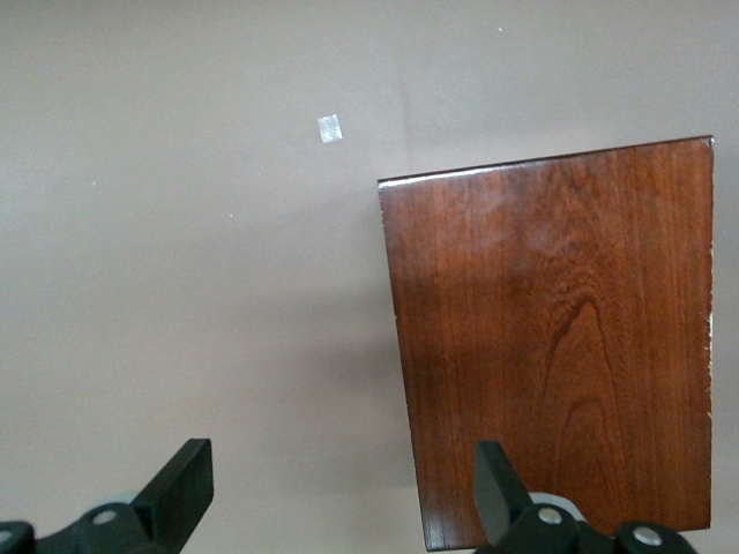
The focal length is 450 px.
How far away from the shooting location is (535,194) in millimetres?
348

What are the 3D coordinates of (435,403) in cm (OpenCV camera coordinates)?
(5.4, 10.5, 38.5)

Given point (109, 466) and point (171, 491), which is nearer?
point (171, 491)

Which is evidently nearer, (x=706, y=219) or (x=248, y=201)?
(x=706, y=219)

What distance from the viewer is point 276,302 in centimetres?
59.3

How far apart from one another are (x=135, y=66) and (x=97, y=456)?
0.544m

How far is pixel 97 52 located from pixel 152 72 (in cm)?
7.2

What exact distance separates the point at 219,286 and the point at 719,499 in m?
0.743

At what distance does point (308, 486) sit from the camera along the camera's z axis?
643 mm

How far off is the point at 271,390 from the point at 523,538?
1.826 ft

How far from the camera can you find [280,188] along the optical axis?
22.20 inches

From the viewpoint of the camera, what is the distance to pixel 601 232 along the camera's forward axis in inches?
13.80

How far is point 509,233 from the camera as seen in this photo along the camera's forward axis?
35.4 cm

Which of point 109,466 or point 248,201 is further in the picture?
point 109,466

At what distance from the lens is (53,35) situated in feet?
1.778

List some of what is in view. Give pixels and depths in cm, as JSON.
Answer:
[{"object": "dark reddish-brown wooden box", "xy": [553, 335], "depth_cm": 36.8}]

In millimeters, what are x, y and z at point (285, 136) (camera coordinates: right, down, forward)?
(-108, -179, 551)

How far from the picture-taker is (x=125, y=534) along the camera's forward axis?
0.324 ft
